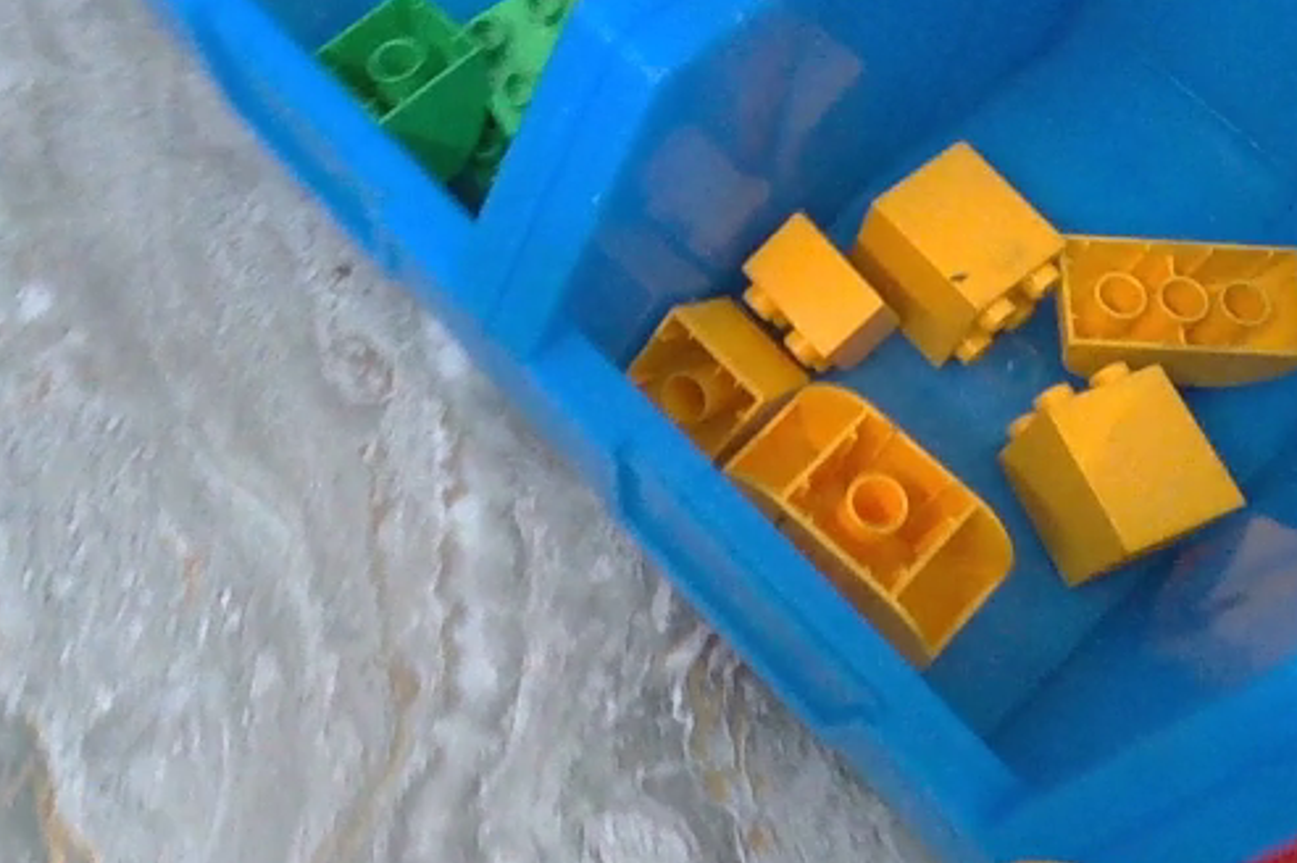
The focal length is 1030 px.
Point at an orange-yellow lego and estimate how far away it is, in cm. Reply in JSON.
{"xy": [901, 535], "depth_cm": 22.4}
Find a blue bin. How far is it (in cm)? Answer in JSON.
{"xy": [1174, 67], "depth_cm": 28.7}
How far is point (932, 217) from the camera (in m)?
0.250
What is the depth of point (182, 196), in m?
0.292
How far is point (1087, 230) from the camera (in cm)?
28.9
